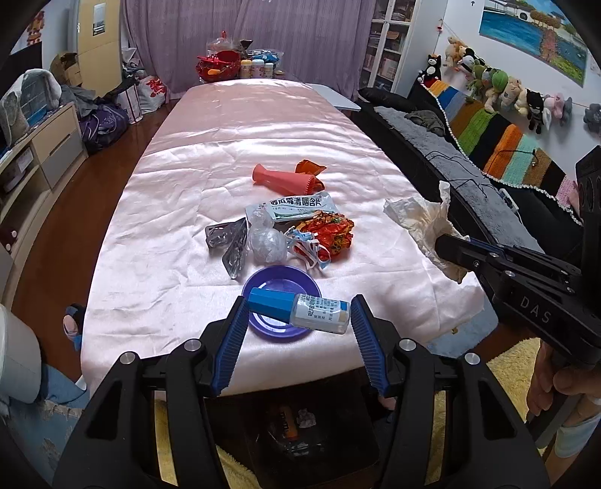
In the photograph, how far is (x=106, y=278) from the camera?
0.668 ft

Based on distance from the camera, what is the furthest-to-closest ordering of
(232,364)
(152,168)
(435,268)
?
(152,168) > (435,268) > (232,364)

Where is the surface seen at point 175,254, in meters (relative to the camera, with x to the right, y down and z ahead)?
(-0.147, 0.014, 0.243)

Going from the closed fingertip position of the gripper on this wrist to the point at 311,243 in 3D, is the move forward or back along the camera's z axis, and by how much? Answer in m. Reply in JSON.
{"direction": "forward", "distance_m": 0.113}

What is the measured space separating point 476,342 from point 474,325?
0.221 ft

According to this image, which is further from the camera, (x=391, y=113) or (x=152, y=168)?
(x=391, y=113)

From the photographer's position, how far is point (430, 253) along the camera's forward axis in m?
0.16

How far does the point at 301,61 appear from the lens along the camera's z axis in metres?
1.79

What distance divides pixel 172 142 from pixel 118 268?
310mm

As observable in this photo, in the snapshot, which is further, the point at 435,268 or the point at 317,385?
the point at 317,385

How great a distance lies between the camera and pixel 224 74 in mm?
780

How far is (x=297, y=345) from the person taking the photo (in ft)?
0.65

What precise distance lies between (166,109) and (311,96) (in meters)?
1.74

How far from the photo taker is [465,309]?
244mm

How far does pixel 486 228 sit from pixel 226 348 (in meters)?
1.02

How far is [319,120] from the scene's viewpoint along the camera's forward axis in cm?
54.8

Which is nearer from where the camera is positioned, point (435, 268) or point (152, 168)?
point (435, 268)

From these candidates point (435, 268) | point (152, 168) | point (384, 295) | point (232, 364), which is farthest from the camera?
point (152, 168)

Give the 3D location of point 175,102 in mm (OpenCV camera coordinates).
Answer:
(-1260, -1408, 1767)

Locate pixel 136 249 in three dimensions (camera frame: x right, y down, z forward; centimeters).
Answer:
(-20.6, 0.9, 23.8)

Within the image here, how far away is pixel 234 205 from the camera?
307 millimetres

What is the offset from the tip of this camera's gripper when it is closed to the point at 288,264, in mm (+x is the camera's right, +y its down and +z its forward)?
(-14, -11, 126)

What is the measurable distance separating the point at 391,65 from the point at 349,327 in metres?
2.23

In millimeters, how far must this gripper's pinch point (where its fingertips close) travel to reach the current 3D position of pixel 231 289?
121

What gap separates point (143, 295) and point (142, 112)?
87.71 inches

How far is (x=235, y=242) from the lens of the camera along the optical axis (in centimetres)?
23.2

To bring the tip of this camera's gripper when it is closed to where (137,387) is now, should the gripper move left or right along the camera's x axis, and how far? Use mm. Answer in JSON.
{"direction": "left", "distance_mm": 54}
